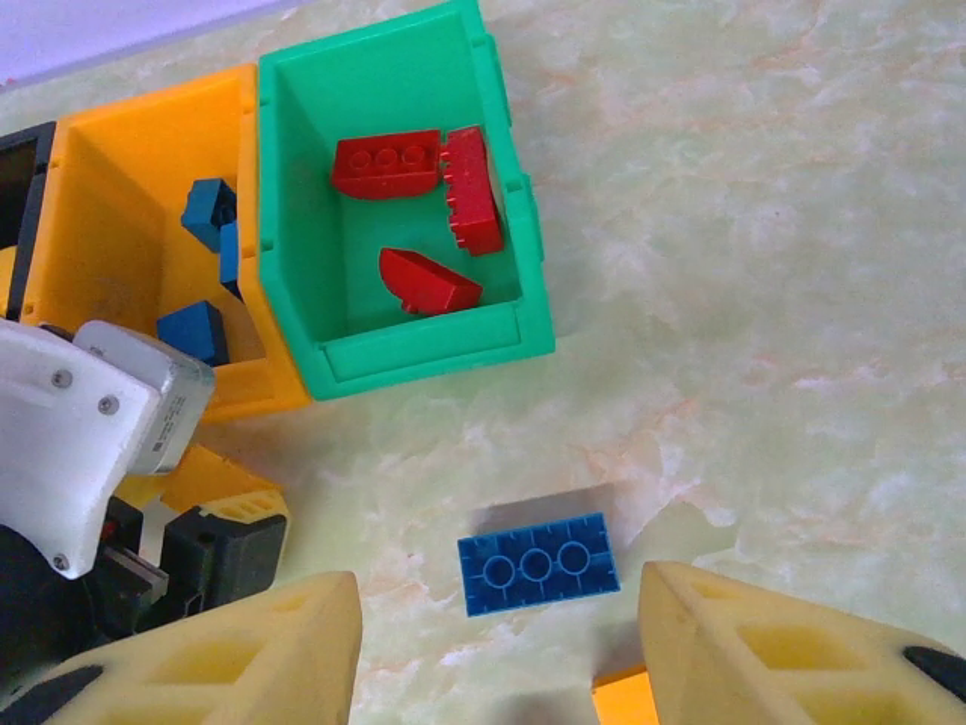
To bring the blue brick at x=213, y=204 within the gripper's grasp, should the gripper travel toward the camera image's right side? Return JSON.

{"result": "no"}

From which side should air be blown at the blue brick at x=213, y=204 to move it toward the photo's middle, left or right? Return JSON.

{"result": "left"}

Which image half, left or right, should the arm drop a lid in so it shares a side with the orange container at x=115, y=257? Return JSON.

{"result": "left"}

